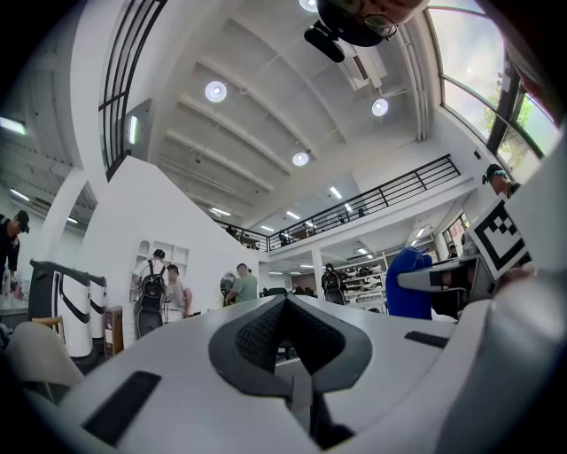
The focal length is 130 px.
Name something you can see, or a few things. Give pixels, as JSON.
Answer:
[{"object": "cloth", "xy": [403, 302]}]

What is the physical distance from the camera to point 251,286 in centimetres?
231.9
